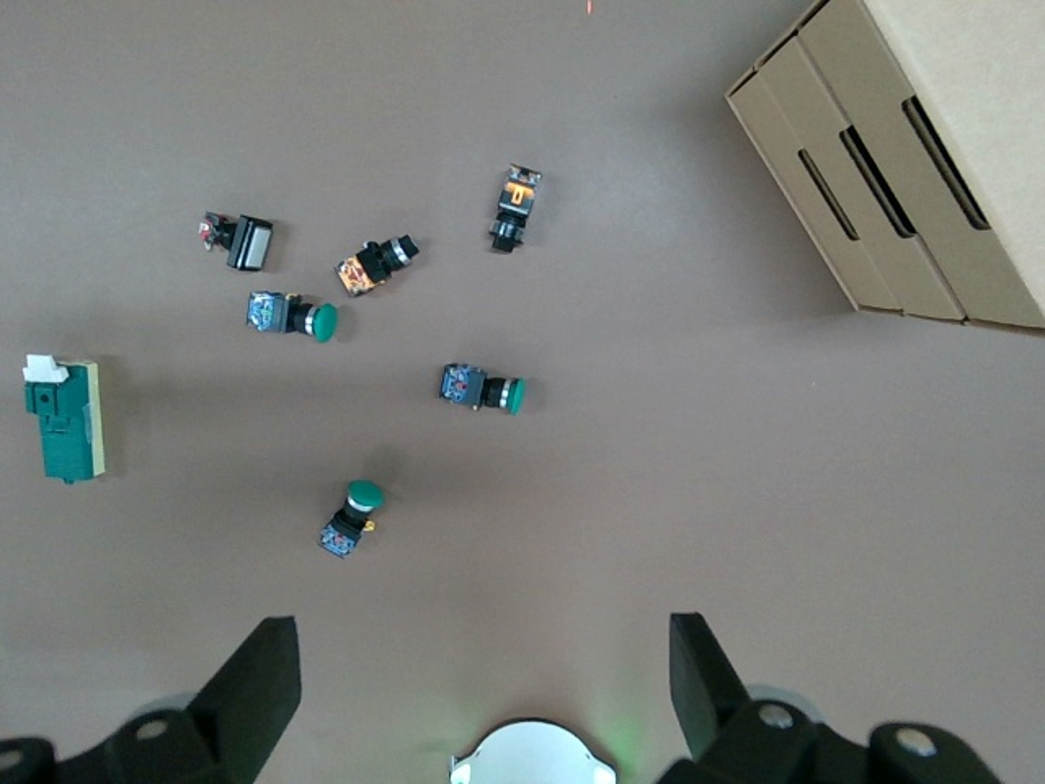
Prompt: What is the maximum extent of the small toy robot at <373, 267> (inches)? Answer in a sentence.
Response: The longest measurement of the small toy robot at <373, 267> is around 3.0 inches.

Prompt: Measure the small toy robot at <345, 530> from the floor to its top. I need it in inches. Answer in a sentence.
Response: As it sits, the small toy robot at <345, 530> is 1.3 inches tall.

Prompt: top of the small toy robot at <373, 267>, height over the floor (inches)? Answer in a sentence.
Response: The top of the small toy robot at <373, 267> is 1.0 inches above the floor.

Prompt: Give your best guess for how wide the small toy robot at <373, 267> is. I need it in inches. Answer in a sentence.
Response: The width across the small toy robot at <373, 267> works out to 1.5 inches.

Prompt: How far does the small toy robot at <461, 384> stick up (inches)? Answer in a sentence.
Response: The small toy robot at <461, 384> rises 1.2 inches from the floor.

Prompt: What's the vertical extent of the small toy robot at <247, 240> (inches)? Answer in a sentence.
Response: As it sits, the small toy robot at <247, 240> is 1.3 inches tall.

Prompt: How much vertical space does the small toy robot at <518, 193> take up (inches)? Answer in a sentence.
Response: As it sits, the small toy robot at <518, 193> is 1.4 inches tall.

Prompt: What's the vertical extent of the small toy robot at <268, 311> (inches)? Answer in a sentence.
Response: The small toy robot at <268, 311> stands 1.3 inches high.

